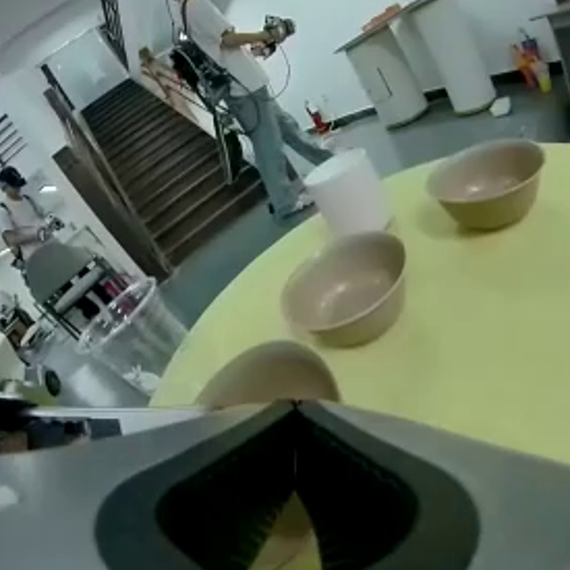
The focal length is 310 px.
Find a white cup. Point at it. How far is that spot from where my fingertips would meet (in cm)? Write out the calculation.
Where the fingertips would meet: at (280, 396), depth ≈ 10.7 cm
White cup: at (347, 193), depth ≈ 33.9 cm
Forward = object depth - fingertip depth = 33.9 - 10.7 = 23.2 cm
Right of the fingertips ≈ 5.9 cm
Down from the fingertips ≈ -11.5 cm
Total distance = √(forward² + right² + down²) = √(23.2² + 5.9² + (-11.5)²) = 26.6 cm
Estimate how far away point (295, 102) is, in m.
4.028
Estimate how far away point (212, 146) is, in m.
3.209
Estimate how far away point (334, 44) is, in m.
2.751
